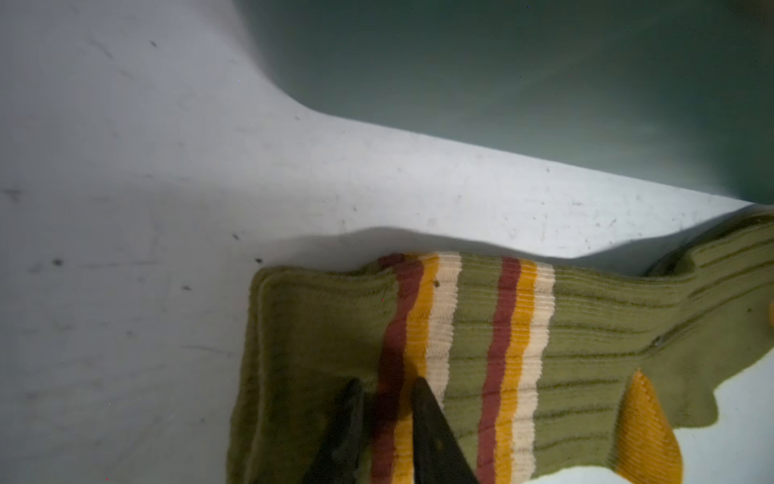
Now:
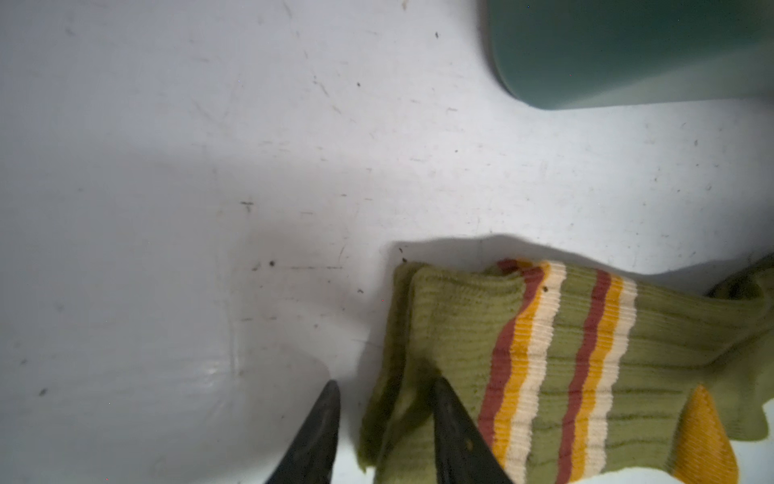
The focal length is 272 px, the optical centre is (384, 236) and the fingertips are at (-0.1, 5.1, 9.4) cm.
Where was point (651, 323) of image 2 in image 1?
[574, 310]
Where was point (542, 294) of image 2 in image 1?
[433, 289]
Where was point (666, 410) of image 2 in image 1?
[602, 402]
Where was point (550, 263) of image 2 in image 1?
[440, 254]
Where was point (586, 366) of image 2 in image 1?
[501, 363]
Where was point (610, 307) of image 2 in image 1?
[522, 297]
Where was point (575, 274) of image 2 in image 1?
[473, 265]
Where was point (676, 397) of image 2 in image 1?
[612, 387]
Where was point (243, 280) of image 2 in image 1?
[18, 283]
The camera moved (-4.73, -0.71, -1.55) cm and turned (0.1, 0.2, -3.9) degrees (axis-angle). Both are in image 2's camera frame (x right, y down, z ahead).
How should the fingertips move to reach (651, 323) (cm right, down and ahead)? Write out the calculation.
Match in image 1: (574, 310)
Lens distortion: small
Without the rotation = (574, 310) rotated by (-0.1, -0.2, 3.9) degrees = (567, 323)
Disparity in x = 567 - 651 = -84 px
Pixels from centre = 567 - 384 = 183 px
Depth = (focal length * move right - pixels from centre * move ahead) / disparity = (272 * (-4.73) - 183 * (-1.55)) / (-84) = (-1286.56 - (-283.65)) / (-84) = -1002.91 / (-84) = 11.9 cm
Right of the camera: about 11.7 cm
Down from the camera: about 3.6 cm
Offset = (right, down, depth) - fingertips = (11.7, 3.6, 11.9) - (-0.1, 5.1, 9.4) = (11.8, -1.5, 2.5) cm
Between the fingers? no
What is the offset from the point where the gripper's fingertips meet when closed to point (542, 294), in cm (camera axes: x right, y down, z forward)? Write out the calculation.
Match in image 1: (433, 289)
Lens distortion: small
Without the rotation = (433, 289) rotated by (-0.1, -0.2, 3.9) degrees = (428, 293)
Disparity in x = 428 - 542 = -114 px
Pixels from centre = 428 - 384 = 44 px
Depth = (focal length * move right - pixels from centre * move ahead) / disparity = (272 * (-4.73) - 44 * (-1.55)) / (-114) = (-1286.56 - (-68.2)) / (-114) = -1218.36 / (-114) = 10.7 cm
Right of the camera: about 6.2 cm
Down from the camera: about 2.1 cm
Offset = (right, down, depth) - fingertips = (6.2, 2.1, 10.7) - (-0.1, 5.1, 9.4) = (6.3, -3.0, 1.3) cm
Between the fingers? no
